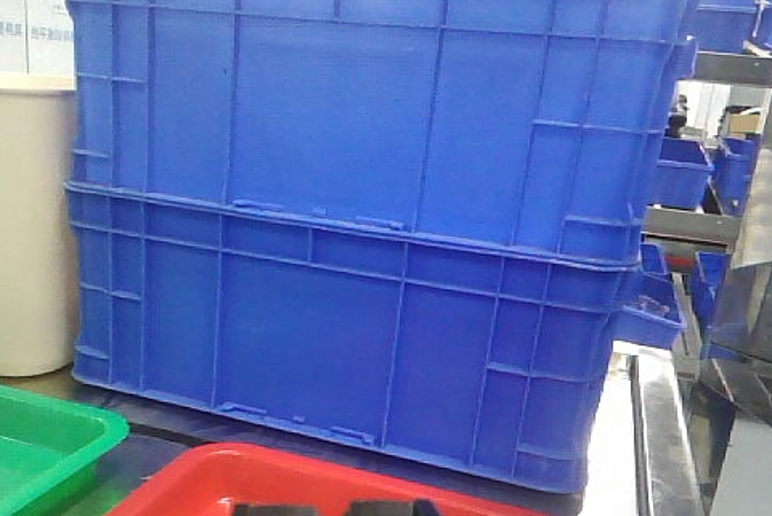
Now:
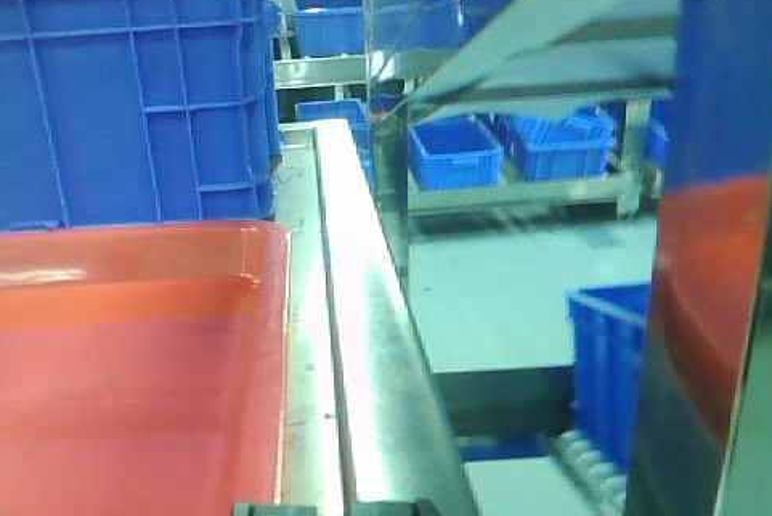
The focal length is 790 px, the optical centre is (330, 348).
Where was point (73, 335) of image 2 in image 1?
out of view
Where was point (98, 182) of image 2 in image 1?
[423, 414]
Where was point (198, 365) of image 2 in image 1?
out of view
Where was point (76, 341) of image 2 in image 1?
out of view
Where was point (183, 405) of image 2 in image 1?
out of view
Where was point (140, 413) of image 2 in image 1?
out of view
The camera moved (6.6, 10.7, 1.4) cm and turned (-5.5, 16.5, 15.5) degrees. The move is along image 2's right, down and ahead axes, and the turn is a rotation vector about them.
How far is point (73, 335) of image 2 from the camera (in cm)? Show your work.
Match in image 1: out of view, so can't triangulate
Depth by eye ≈ 38.6 cm
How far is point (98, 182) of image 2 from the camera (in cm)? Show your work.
Match in image 1: (423, 414)
Lens distortion: small
Without the rotation = (423, 414) rotated by (5.5, -16.5, -15.5) degrees = (201, 342)
Parallax in y = 342 - 182 = 160 px
Pixels from centre = 342 - 348 = -6 px
Depth = (focal length · move down - pixels from centre · move ahead) / parallax = (790 · 10.7 - (-6) · 1.4) / 160 = (8453 - (-8.4)) / 160 = 8461.4 / 160 = 52.9 cm
